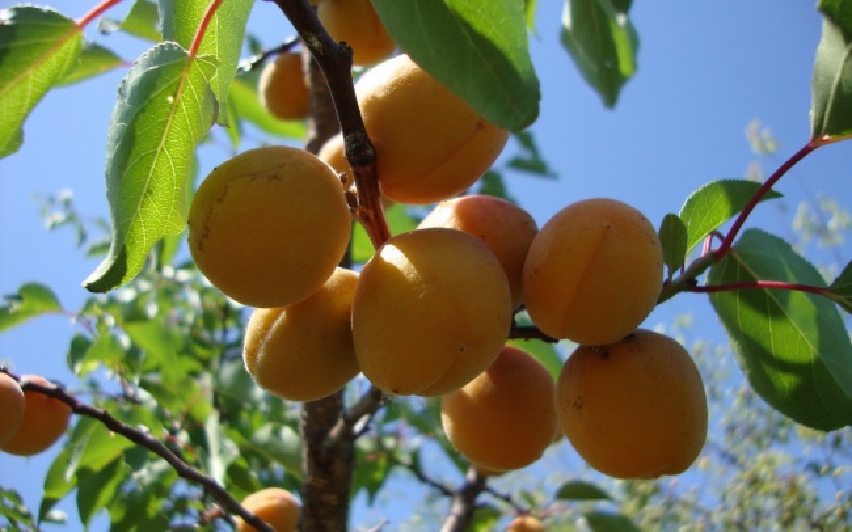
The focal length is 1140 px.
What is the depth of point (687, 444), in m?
0.33
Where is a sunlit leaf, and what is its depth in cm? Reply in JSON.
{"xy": [151, 155], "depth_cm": 29.9}
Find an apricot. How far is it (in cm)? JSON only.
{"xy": [420, 135], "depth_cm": 31.5}
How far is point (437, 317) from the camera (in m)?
0.29
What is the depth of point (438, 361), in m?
0.30
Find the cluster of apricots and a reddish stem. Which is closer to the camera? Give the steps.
Cluster of apricots: at (452, 291), depth ≈ 29.5 cm
Reddish stem: at (760, 197), depth ≈ 35.6 cm
Compare the depths: 29.5 < 35.6
Closer to the camera: cluster of apricots
